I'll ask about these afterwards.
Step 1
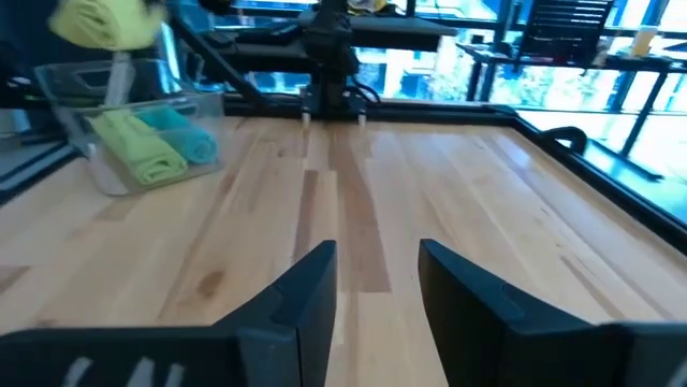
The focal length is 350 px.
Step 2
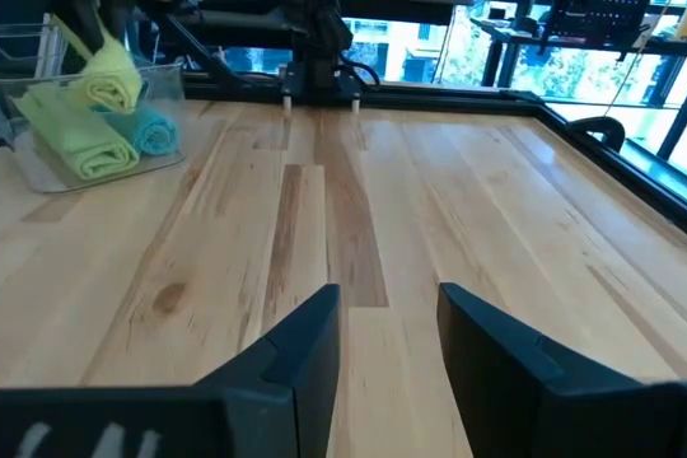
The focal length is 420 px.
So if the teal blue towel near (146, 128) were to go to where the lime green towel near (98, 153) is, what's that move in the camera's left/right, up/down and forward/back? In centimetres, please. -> left 2.6 centimeters, then down 3.5 centimeters, then back 4.2 centimeters
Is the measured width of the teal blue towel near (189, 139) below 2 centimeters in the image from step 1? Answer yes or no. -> no
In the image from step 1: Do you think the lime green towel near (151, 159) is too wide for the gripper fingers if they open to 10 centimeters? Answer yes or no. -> no
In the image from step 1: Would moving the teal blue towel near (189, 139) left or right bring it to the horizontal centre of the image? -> right
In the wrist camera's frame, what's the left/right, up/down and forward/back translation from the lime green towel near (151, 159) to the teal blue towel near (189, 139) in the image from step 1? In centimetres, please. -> right 2.7 centimeters, then up 3.0 centimeters, then forward 3.9 centimeters
